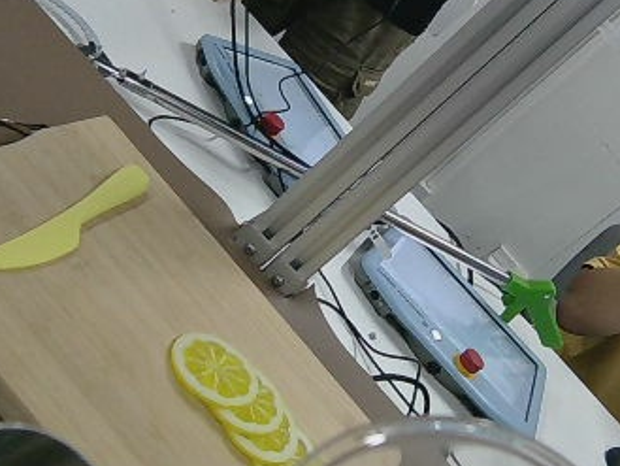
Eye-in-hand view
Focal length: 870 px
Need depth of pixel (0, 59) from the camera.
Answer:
The depth is 24.6 inches.
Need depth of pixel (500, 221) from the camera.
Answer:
The depth is 101.7 inches.
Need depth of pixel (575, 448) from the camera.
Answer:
The depth is 46.7 inches.
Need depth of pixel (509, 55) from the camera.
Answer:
The depth is 22.7 inches.
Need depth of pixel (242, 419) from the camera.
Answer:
The depth is 20.5 inches.
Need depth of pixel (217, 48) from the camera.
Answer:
The depth is 43.9 inches.
